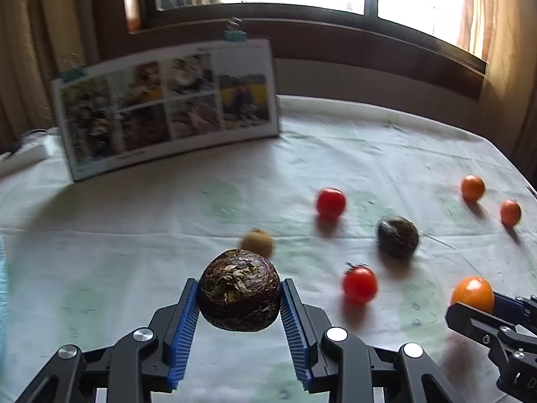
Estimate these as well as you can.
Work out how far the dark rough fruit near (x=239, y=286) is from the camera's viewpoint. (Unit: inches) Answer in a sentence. The estimated depth of the dark rough fruit near (x=239, y=286) from the camera is 4.1 in.
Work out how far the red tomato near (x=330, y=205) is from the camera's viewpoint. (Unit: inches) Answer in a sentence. The estimated depth of the red tomato near (x=330, y=205) from the camera is 8.5 in.
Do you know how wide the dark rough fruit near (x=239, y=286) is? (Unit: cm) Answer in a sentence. Width-wise, the dark rough fruit near (x=239, y=286) comes in at 3.5 cm.
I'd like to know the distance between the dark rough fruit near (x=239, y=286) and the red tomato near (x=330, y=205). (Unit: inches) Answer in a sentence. The segment joining the dark rough fruit near (x=239, y=286) and the red tomato near (x=330, y=205) has a length of 5.6 in.
